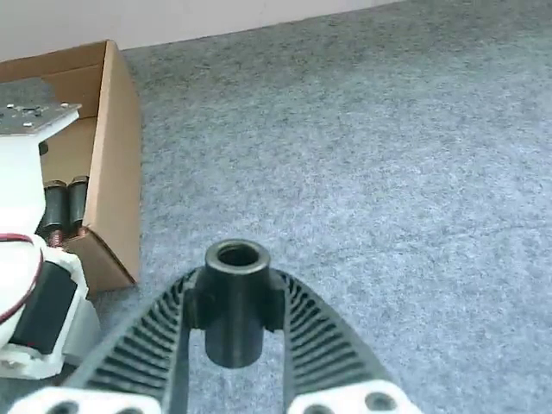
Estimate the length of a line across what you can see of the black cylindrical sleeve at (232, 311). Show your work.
Actual size ≈ 3.9 cm
Endpoints: (229, 366), (236, 240)
Size in the image = sqrt((236 - 229)^2 + (366 - 240)^2) = 126 px
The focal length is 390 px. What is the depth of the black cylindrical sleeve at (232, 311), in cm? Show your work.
Distance = focal length * actual size / size in the image = 390 * 3.9 / 126 = 12.1 cm
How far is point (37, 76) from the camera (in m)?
0.311
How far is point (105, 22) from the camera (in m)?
0.389
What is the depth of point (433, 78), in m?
0.346
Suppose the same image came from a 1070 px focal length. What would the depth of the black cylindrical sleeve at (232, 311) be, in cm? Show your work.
Distance = focal length * actual size / size in the image = 1070 * 3.9 / 126 = 33.1 cm
